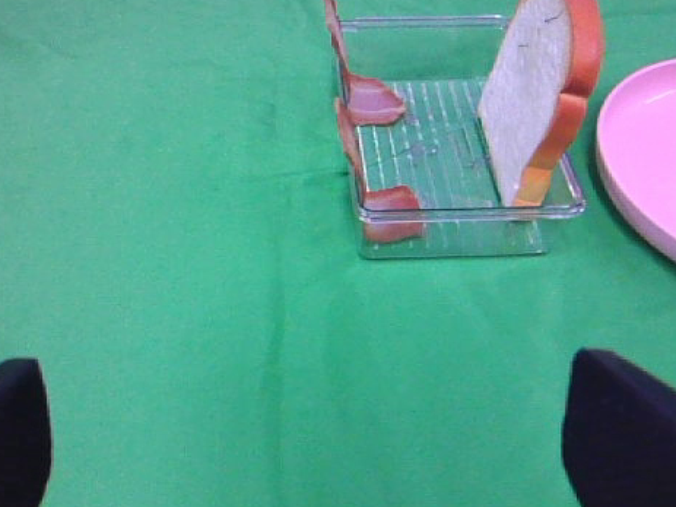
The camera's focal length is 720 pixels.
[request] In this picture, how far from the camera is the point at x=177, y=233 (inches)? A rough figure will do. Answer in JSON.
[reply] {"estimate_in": 18}
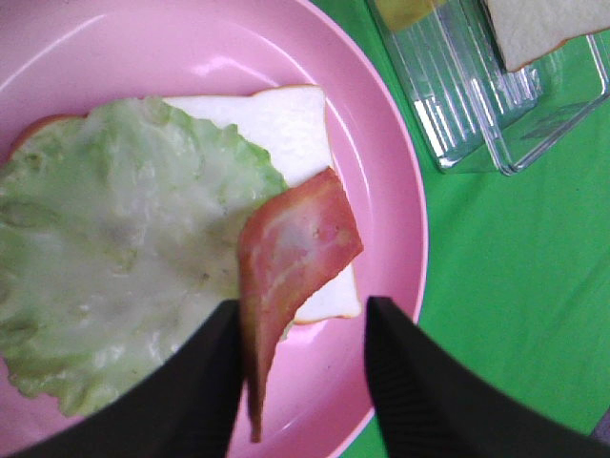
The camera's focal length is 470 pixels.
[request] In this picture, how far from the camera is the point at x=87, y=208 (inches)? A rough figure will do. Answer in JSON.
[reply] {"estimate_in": 6}
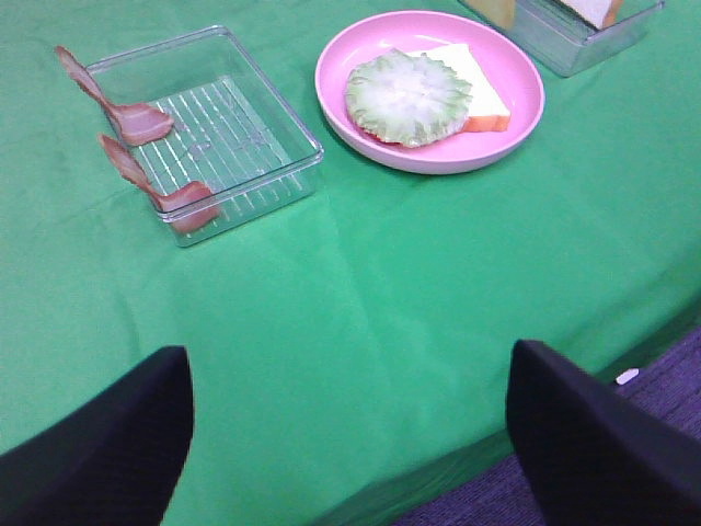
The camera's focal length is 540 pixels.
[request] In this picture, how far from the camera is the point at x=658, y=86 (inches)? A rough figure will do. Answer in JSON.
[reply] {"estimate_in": 22}
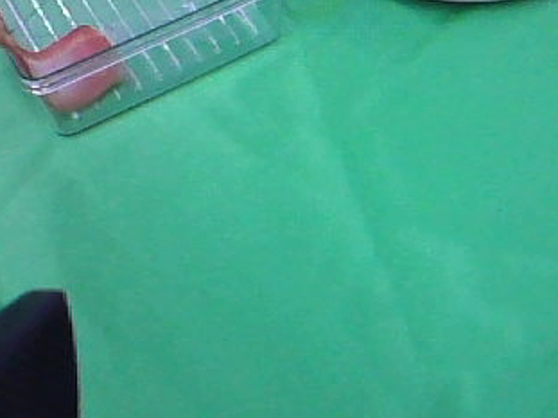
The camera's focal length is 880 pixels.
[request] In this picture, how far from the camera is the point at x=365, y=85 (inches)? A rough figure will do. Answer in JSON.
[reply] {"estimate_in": 17}
